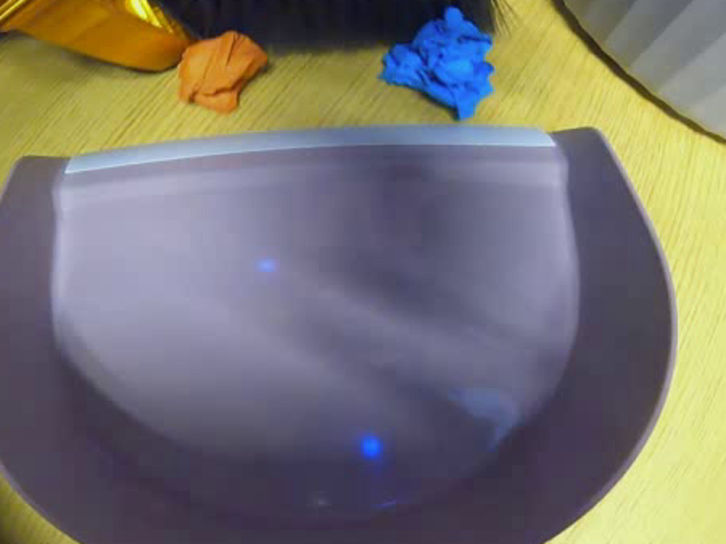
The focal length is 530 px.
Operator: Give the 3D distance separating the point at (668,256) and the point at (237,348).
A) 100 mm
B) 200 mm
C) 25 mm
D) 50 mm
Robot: B)
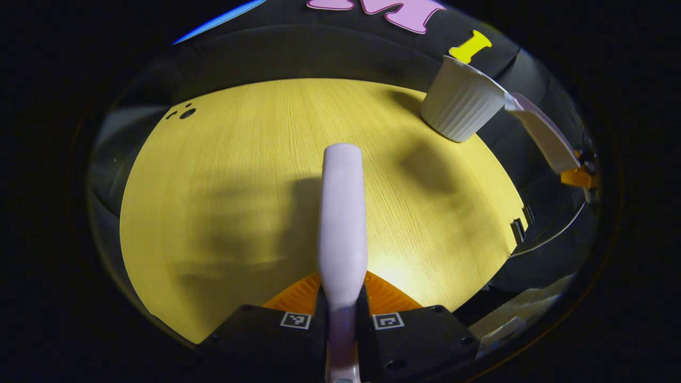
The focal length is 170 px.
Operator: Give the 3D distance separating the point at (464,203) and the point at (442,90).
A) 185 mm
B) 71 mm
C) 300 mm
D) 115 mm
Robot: C)
